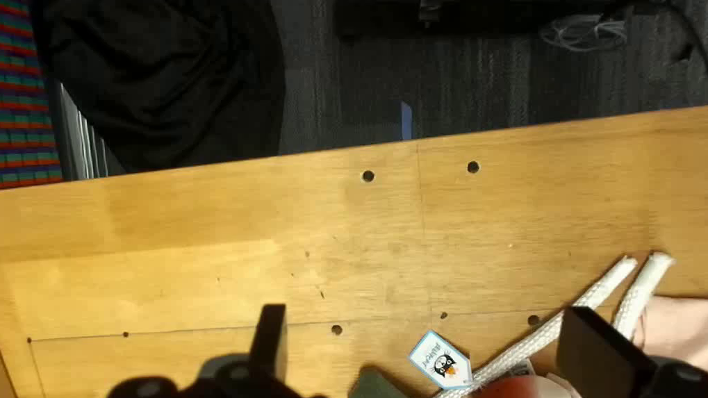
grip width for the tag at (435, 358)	3.2 cm
